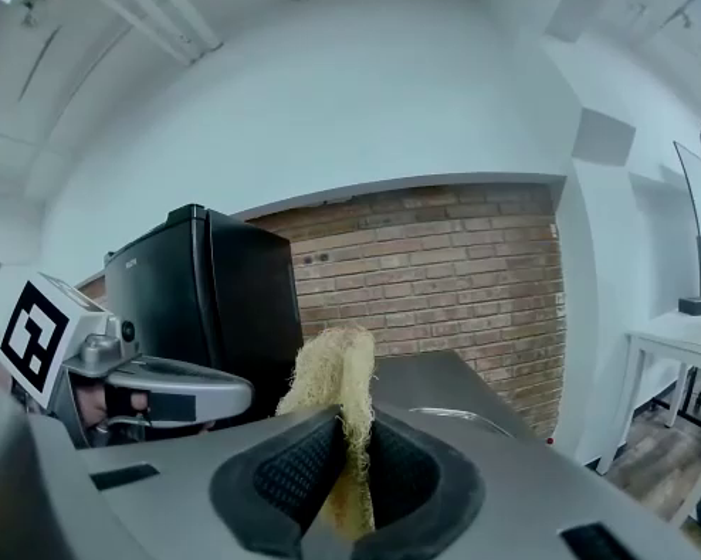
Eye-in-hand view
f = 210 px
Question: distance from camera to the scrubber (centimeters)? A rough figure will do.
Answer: 11

